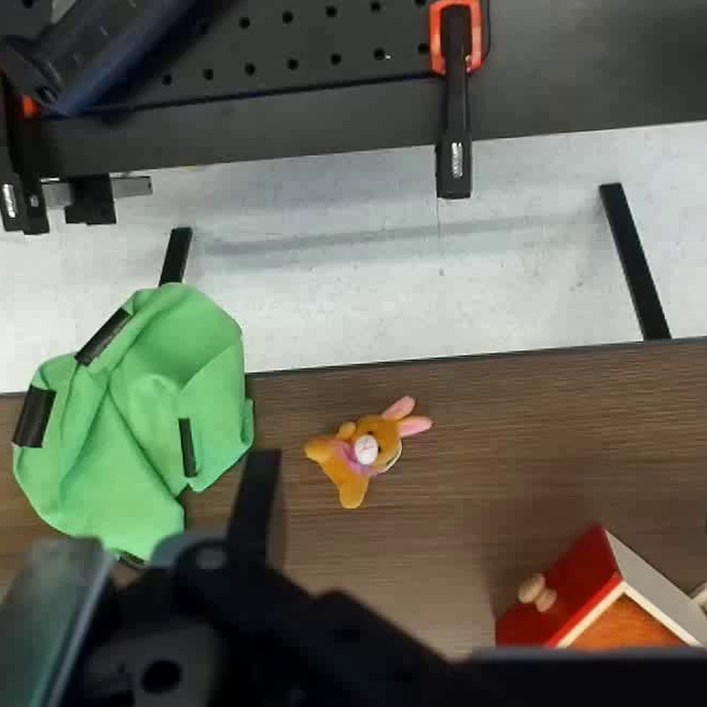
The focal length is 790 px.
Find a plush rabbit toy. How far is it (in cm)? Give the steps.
Location: (356, 454)
Opposite edges: (328, 477), (416, 416)
Apparent span = sqrt((416 - 328)**2 + (477 - 416)**2) = 107 px
True span ~ 7.7 cm
Depth = focal length * true span / apparent span = 790 * 7.7 / 107 = 56.9 cm
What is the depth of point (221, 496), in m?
0.620
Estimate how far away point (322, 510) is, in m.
0.611
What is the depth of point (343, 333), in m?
1.287
